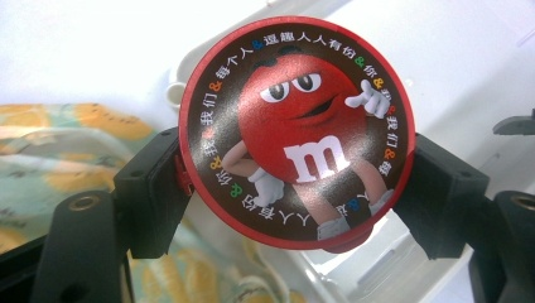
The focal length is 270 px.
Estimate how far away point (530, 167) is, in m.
0.212
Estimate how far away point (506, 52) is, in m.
0.237
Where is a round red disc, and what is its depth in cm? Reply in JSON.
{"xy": [295, 135], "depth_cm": 6.8}
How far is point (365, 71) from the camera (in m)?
0.074
